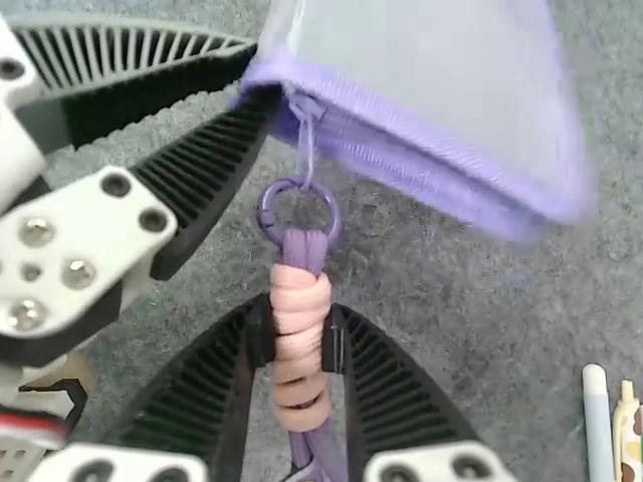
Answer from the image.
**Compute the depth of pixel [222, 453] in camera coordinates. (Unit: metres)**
0.080 m

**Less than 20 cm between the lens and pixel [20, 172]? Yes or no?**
Yes

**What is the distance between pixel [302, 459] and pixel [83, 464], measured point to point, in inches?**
2.8 in

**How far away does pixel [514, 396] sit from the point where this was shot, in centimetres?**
25.2 cm

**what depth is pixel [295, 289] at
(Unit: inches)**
4.7 in

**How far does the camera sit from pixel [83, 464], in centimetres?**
7.0 cm

